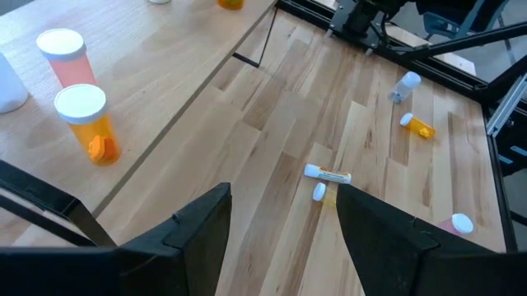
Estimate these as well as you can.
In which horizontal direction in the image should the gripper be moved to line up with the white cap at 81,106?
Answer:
Left
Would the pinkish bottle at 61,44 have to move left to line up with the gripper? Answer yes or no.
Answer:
No
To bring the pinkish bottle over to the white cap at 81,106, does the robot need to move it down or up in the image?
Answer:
Down
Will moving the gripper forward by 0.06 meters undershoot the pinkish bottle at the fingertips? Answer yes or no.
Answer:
Yes
